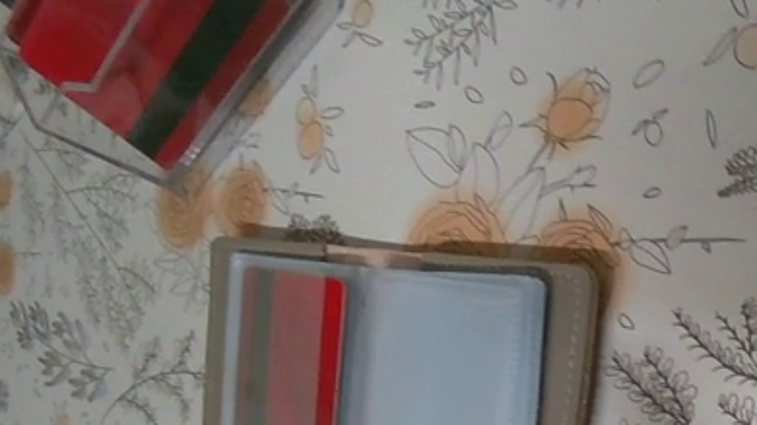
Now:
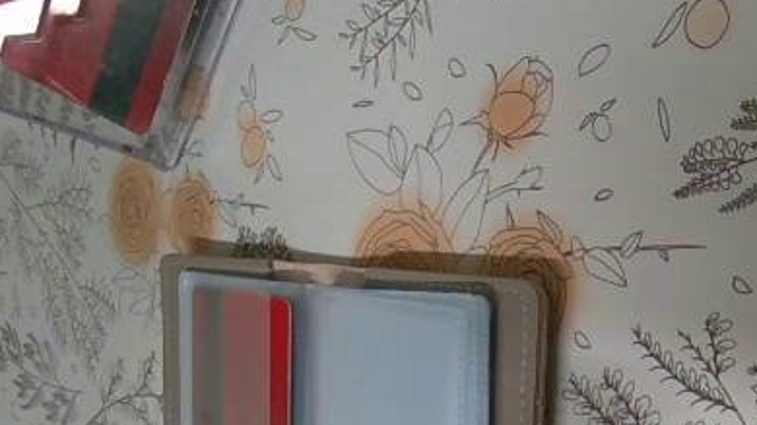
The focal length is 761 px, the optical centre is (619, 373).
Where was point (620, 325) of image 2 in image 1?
[662, 308]
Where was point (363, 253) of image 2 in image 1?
[416, 240]
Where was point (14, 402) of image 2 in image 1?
[37, 379]
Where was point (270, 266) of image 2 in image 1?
[324, 250]
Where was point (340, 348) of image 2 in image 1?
[393, 325]
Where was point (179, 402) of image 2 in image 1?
[221, 377]
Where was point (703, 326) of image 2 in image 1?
[740, 310]
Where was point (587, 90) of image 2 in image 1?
[641, 100]
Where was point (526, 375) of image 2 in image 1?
[574, 351]
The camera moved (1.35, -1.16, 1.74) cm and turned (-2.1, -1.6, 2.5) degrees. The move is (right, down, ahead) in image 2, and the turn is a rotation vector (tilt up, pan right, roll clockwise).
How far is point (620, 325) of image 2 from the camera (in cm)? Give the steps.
In image 1: (662, 308)
Lens distortion: small
Corrected for the turn = (662, 308) rotated by (2.1, 1.6, -2.5) degrees = (680, 277)
Shift in x = 680 − 620 = 60 px
Pixels from centre = 680 − 619 = 61 px
Depth = (focal length × move right − pixels from centre × move ahead) / shift = (761 × 1.35 − 61 × 1.74) / 60 = (1027.35 − 106.14) / 60 = 921.21 / 60 = 15.4 cm
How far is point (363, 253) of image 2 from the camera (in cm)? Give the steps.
In image 1: (416, 240)
Lens distortion: small
Corrected for the turn = (416, 240) rotated by (2.1, 1.6, -2.5) degrees = (431, 221)
Shift in x = 431 − 363 = 68 px
Pixels from centre = 431 − 619 = -188 px
Depth = (focal length × move right − pixels from centre × move ahead) / shift = (761 × 1.35 − (-188) × 1.74) / 68 = (1027.35 − (-327.12)) / 68 = 1354.47 / 68 = 19.9 cm
